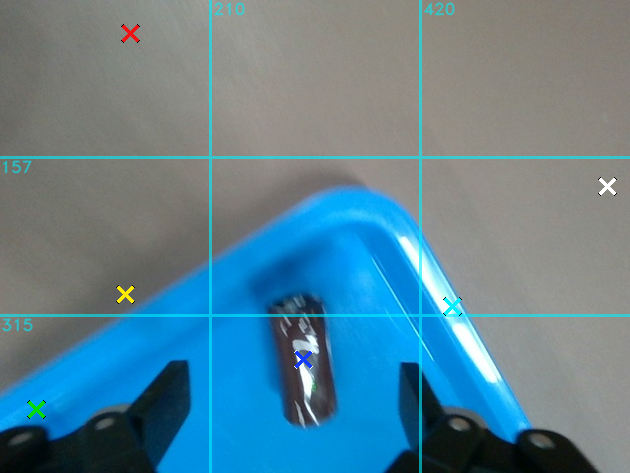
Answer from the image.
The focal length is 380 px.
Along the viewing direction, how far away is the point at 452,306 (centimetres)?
18.6 centimeters
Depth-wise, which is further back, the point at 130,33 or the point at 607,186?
the point at 607,186
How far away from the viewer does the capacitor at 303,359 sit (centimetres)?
18.8 centimeters
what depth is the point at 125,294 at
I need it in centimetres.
20.3 centimeters
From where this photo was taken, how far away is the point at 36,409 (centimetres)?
17.7 centimeters
